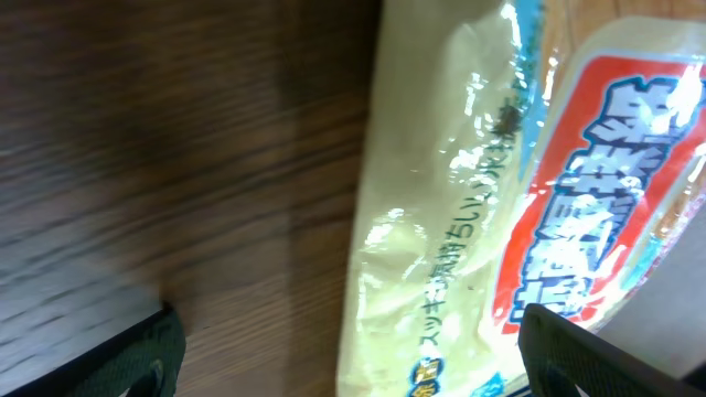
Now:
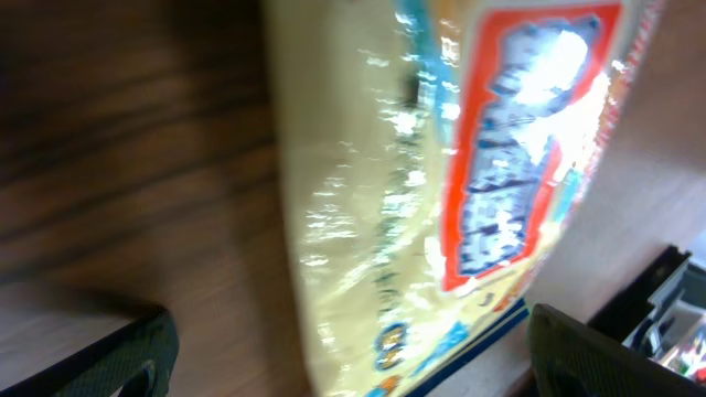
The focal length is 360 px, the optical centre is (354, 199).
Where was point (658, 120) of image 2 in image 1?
out of view
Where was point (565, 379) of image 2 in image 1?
on the gripper
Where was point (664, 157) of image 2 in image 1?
out of view
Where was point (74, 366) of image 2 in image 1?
on the gripper
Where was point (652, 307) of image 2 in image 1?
out of view
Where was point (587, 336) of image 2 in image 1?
on the gripper
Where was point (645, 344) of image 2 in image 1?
out of view
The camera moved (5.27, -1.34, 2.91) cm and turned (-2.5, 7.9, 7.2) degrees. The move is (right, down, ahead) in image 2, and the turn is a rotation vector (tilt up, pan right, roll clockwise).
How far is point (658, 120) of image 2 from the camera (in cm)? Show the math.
In image 1: out of view, so can't triangulate
Depth by eye ≈ 23.2 cm
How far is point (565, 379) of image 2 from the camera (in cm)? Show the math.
In image 1: it moves with the camera, so can't triangulate
Depth by eye ≈ 8.2 cm
